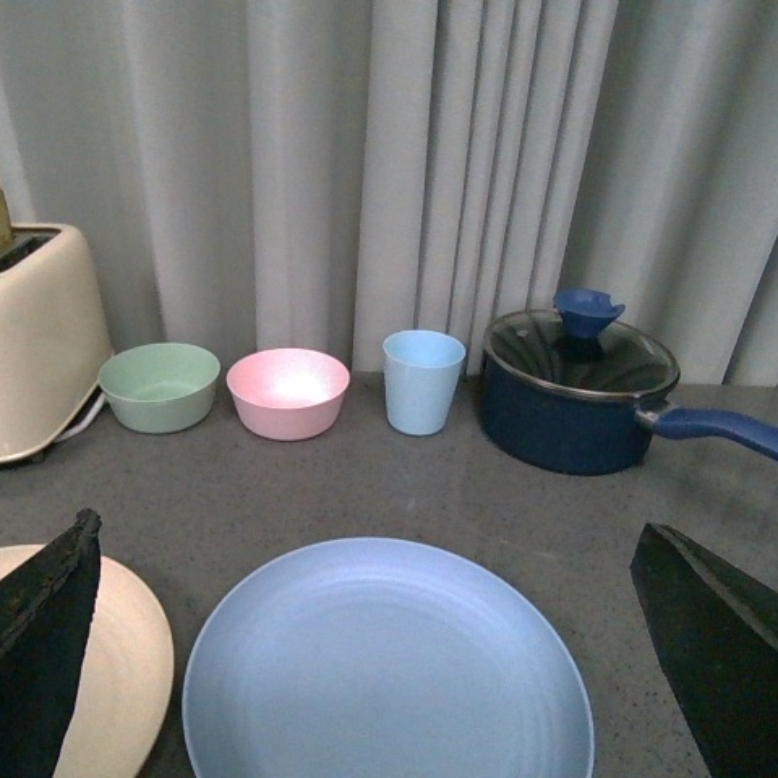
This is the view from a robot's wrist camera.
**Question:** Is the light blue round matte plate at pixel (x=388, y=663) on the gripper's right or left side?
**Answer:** Right for the light blue round matte plate at pixel (x=388, y=663).

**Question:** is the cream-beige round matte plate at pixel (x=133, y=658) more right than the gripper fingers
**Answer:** No

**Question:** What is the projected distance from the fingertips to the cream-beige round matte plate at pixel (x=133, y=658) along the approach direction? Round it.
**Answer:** That'd be 0.18m.

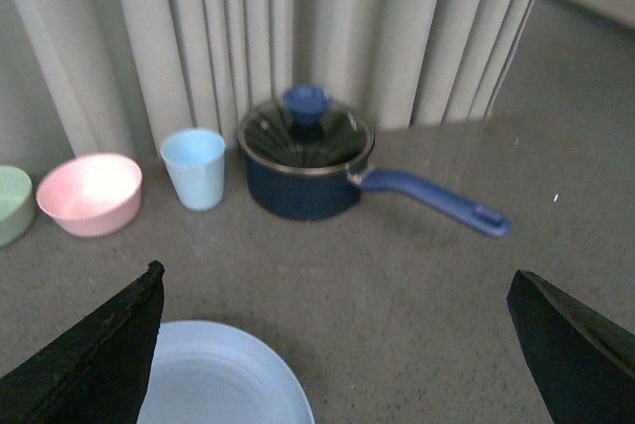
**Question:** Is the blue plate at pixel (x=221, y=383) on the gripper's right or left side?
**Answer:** Left for the blue plate at pixel (x=221, y=383).

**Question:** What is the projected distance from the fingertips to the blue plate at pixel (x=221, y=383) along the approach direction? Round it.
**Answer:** That'd be 0.16m.

